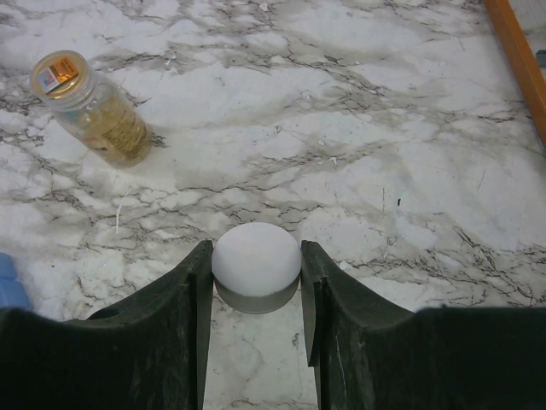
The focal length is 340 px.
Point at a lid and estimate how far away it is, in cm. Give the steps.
Position in the image: (60, 74)
Edge pixels: (33, 87), (85, 61)
Span in pixels = sqrt((85 - 33)**2 + (87 - 61)**2) = 58 px
True span ~ 3.8 cm
Depth = focal length * true span / span in pixels = 340 * 3.8 / 58 = 22.3 cm
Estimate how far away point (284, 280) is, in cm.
13.2
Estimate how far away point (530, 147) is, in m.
0.281
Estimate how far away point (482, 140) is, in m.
0.286
